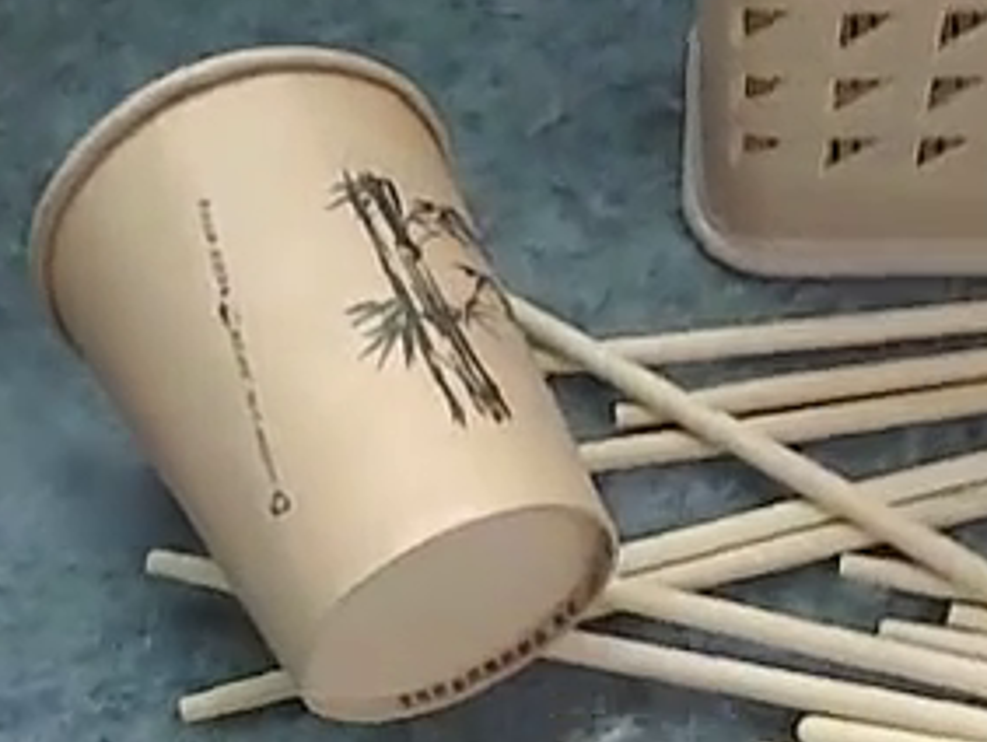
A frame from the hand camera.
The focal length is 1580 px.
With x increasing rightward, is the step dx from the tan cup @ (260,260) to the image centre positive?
Yes
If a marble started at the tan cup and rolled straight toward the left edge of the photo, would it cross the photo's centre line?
No
